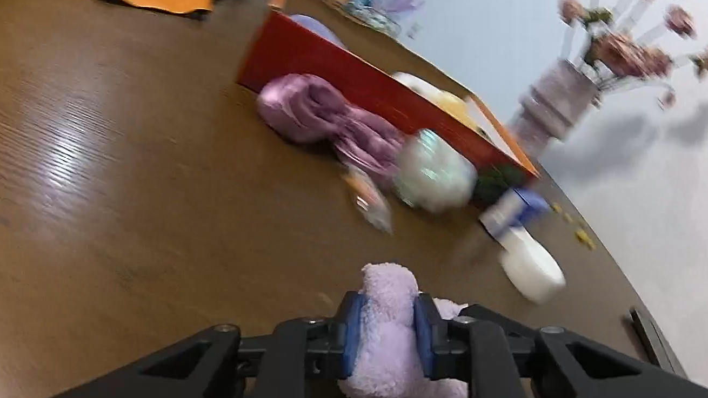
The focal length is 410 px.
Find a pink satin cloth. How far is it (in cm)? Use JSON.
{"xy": [304, 107], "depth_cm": 28.0}
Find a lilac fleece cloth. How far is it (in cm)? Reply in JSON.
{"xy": [387, 380], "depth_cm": 11.8}
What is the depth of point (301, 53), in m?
0.31
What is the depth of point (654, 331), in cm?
56.2
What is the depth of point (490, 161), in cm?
41.0
